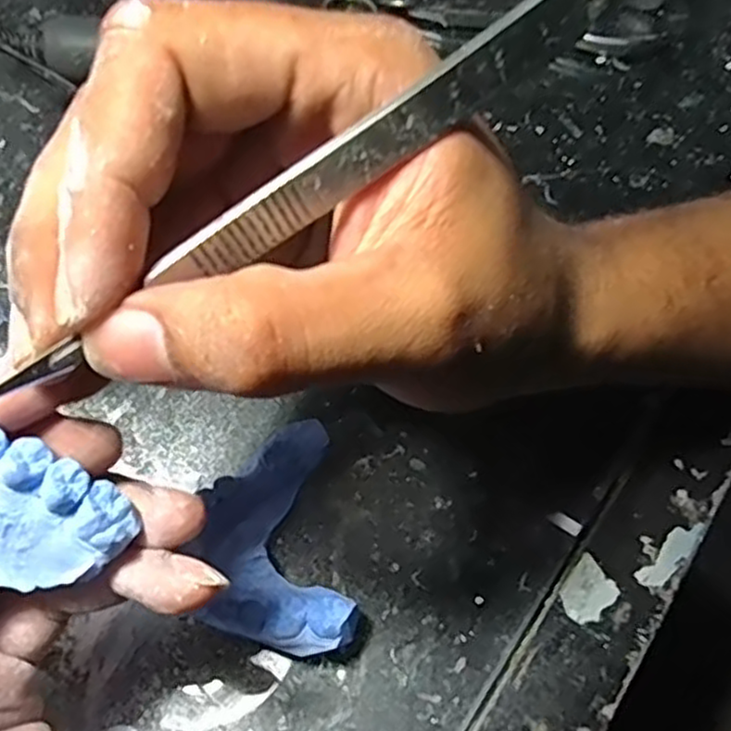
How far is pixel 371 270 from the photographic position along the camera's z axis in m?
0.13

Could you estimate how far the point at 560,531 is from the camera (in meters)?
0.24

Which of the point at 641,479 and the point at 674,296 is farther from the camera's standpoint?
the point at 641,479

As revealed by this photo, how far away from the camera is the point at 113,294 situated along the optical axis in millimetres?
121

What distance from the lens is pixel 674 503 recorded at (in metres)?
0.25

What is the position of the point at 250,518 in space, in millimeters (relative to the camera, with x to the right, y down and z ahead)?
(-38, 50, 232)

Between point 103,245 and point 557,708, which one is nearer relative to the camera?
point 103,245

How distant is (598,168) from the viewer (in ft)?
1.07

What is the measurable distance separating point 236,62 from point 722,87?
0.32m

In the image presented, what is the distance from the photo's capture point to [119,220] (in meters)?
0.12

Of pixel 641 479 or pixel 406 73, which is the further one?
pixel 641 479

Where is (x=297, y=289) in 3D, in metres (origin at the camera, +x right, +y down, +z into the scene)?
(-0.011, -0.012, 0.118)

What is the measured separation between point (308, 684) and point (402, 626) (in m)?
0.03

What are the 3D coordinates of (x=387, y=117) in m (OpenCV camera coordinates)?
(0.004, -0.044, 0.130)

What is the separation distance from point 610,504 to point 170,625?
152mm

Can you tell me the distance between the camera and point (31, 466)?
13.6cm

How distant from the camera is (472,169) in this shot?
0.14 metres

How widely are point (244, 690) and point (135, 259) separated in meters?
0.15

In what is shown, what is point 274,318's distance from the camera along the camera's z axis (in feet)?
0.38

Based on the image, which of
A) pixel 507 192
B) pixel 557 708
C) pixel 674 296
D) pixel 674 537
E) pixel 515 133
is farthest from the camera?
pixel 515 133

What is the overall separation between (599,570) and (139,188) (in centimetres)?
19.0

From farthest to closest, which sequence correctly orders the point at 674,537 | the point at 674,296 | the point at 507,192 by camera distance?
1. the point at 674,537
2. the point at 674,296
3. the point at 507,192
